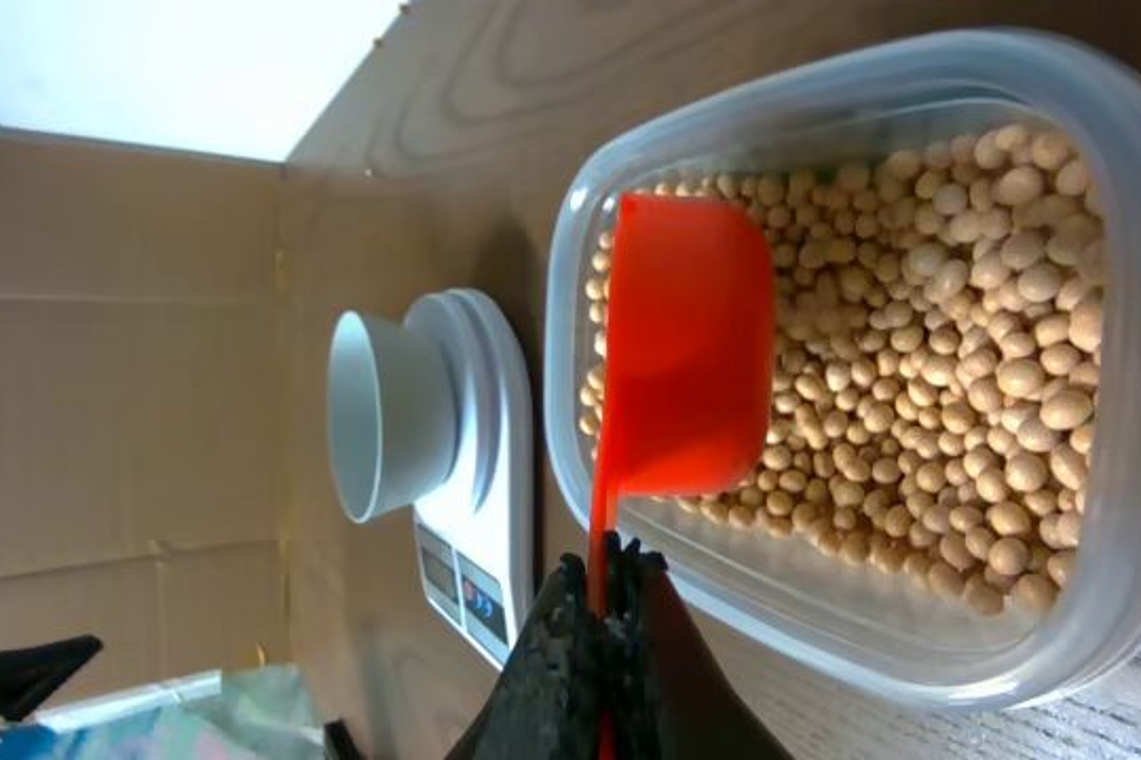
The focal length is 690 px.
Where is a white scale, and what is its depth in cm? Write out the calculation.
Position in the image: (474, 516)
Edges: (463, 289), (482, 656)
Size in pixels = √((482 − 463)² + (656 − 289)²) = 367 px
True size ≈ 22.1 cm
Distance from the camera = focal length × true size / size in pixels = 690 × 22.1 / 367 = 41.6 cm
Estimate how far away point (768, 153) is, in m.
0.162
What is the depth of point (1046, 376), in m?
0.124
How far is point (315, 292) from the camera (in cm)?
86.2
